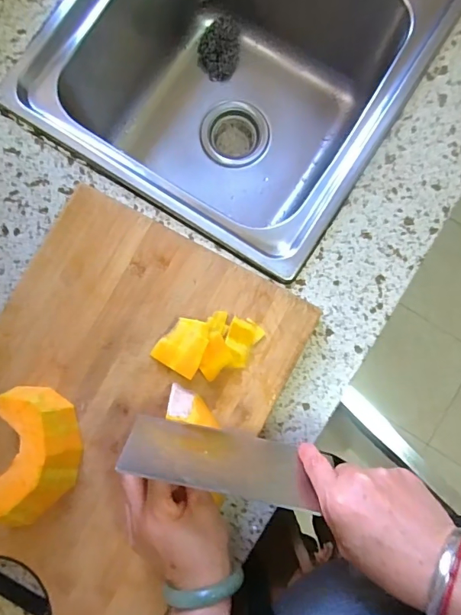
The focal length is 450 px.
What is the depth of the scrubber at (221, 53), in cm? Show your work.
Edge pixels: (219, 16), (219, 82)
True span ≈ 10.7 cm
Span in the image = 82 - 16 = 66 px
Distance from the camera = focal length * true span / span in the image = 450 * 10.7 / 66 = 73.0 cm
